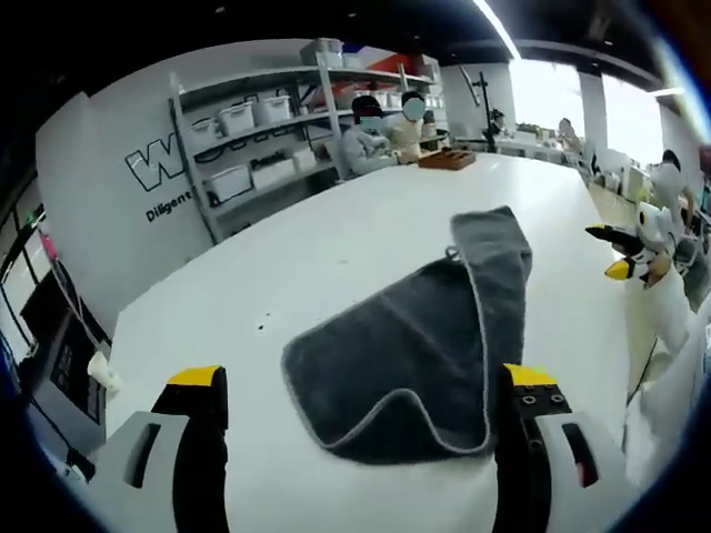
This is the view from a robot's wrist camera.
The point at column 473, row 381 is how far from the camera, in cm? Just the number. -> 23.0
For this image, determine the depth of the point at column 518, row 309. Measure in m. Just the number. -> 0.282
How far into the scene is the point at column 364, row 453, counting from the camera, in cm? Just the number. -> 19.1
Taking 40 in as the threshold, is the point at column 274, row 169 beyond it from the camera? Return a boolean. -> true
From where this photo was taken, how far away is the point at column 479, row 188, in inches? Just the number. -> 31.9
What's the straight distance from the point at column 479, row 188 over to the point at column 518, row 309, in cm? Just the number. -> 68.9
